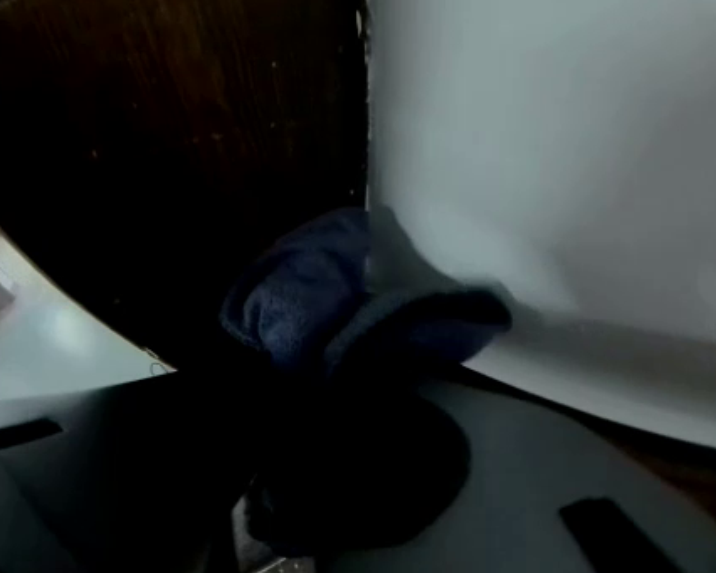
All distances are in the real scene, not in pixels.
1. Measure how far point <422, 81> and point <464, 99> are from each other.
1.9 centimeters
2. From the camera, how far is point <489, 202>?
9.9 centimeters
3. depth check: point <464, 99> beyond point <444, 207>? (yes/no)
no
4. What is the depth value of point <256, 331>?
11.1 centimeters
